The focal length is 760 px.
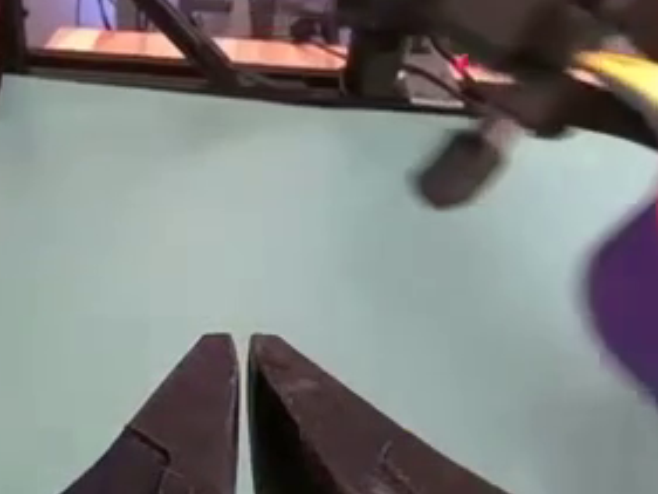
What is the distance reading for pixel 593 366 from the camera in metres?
0.496

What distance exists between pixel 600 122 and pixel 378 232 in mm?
267

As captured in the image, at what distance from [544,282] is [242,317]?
0.700ft

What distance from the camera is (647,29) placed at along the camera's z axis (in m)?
0.314

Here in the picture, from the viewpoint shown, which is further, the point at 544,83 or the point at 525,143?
the point at 525,143

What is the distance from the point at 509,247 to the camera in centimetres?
58.9

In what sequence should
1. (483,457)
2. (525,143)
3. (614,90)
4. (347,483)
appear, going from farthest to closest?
(525,143) → (483,457) → (614,90) → (347,483)

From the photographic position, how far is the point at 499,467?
1.382ft

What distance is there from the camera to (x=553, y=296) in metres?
0.547

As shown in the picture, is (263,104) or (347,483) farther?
(263,104)

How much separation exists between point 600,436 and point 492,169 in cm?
17.0

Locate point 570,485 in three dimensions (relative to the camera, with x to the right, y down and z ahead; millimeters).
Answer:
(120, 122, 419)

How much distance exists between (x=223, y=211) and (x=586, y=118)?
314 millimetres

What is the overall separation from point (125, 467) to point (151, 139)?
2.059 feet

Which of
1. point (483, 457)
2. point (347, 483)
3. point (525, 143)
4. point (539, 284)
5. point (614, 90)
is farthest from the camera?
point (525, 143)

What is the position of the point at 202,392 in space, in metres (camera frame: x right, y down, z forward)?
(-0.014, 0.016, 0.084)

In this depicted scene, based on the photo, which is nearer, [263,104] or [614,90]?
[614,90]

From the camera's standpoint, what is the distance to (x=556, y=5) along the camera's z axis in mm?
302

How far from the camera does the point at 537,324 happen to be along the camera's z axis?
0.521 meters

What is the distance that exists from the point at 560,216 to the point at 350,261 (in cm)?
18.3

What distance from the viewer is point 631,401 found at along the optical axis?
47.6cm

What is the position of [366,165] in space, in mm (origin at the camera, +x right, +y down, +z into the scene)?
(29, -70, 666)

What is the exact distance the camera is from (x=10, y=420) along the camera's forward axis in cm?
39.0
